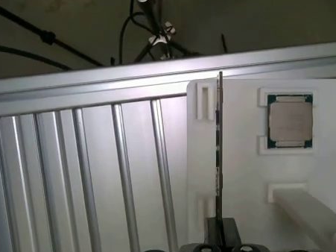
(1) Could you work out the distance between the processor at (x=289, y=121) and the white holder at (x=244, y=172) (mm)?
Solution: 68 mm or so.
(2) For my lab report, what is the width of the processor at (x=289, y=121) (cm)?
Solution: Best guess: 4.4 cm.
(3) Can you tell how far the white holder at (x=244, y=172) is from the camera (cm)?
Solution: The white holder at (x=244, y=172) sits about 29.5 cm away.
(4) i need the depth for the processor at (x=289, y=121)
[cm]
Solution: Estimated at 28.4 cm.
